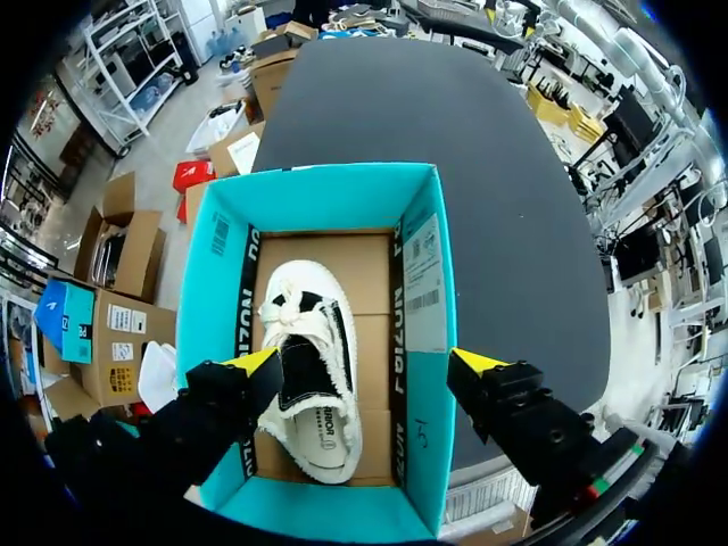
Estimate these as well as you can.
the spot at x=489, y=96 observed depth	461 mm
the teal cardboard shoebox @ x=213, y=284 observed depth	199 mm
the spot at x=341, y=110 observed depth	413 mm
the spot at x=212, y=157 observed depth	806 mm
the spot at x=462, y=438 observed depth	252 mm
the spot at x=495, y=284 observed depth	315 mm
the spot at x=281, y=232 distance from the teal cardboard shoebox @ x=213, y=284	127 mm
